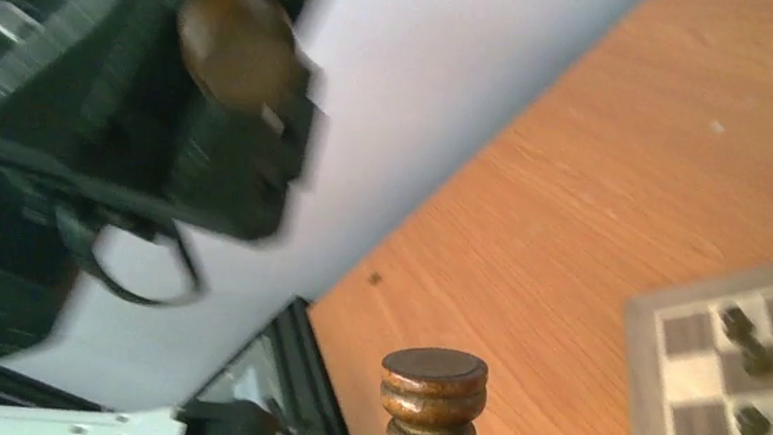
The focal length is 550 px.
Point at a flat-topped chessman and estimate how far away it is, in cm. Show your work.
Location: (759, 359)
Opposite edges: (729, 306), (766, 374)
Size in the image = √((766 - 729)² + (374 - 306)²) = 77 px
Real size ≈ 4.2 cm
Distance = focal length · real size / size in the image = 550 · 4.2 / 77 = 30.0 cm
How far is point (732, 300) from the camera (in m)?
0.331
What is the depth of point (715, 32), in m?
0.504
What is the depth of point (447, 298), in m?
0.531
